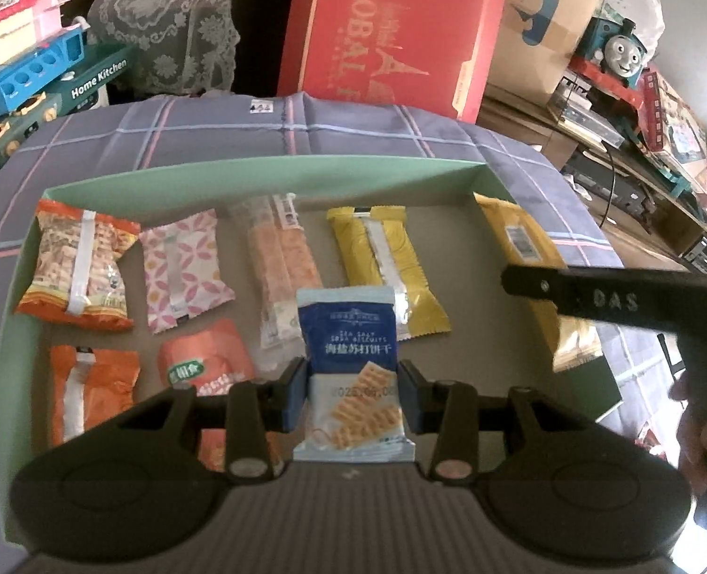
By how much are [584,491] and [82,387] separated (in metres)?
0.224

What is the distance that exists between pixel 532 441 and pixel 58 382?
0.231 metres

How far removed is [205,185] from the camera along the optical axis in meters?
0.232

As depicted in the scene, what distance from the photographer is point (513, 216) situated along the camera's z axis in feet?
0.725

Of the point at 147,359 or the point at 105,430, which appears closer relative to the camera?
the point at 105,430

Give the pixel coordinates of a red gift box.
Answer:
(389, 47)

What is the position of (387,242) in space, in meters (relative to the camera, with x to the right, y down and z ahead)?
(0.025, -0.033, 0.256)

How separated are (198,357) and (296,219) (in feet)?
0.374

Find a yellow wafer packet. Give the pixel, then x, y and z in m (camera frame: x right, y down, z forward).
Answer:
(384, 267), at (0.022, -0.013, 0.241)

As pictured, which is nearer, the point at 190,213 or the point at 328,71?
the point at 190,213

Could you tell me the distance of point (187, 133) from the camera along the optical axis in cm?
32.2

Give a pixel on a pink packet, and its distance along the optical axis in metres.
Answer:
[184, 270], 0.216 metres

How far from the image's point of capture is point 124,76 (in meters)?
0.688

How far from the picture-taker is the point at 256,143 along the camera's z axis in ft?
1.092

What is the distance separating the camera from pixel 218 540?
40 mm

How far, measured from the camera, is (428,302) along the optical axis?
0.786 ft

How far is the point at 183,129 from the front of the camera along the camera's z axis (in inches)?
12.76

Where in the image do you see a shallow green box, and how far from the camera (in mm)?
[262,171], 241 mm

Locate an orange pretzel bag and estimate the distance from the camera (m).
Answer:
(81, 263), 0.162 m

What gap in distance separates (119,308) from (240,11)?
28.87 inches

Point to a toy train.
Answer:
[622, 49]

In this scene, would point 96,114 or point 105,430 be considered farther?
point 96,114

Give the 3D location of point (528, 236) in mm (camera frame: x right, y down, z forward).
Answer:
(118, -34, 213)
